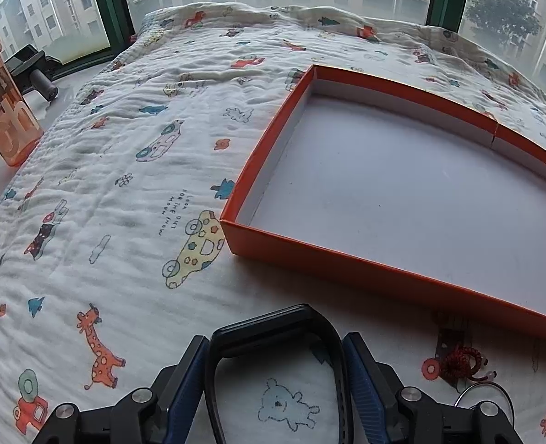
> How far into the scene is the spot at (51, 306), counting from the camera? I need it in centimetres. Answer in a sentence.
The spot at (51, 306) has a depth from the camera of 13.4 centimeters.
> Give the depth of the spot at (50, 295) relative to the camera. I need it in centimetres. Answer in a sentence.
The spot at (50, 295) has a depth from the camera of 13.9 centimeters.
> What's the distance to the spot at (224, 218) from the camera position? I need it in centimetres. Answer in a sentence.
The depth at the spot at (224, 218) is 12.9 centimeters.
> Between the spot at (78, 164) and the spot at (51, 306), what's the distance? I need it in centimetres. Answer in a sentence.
The 3D distance between the spot at (78, 164) and the spot at (51, 306) comes to 14.0 centimeters.
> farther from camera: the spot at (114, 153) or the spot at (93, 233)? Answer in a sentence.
Seen from the camera, of the spot at (114, 153) and the spot at (93, 233) the further one is the spot at (114, 153).
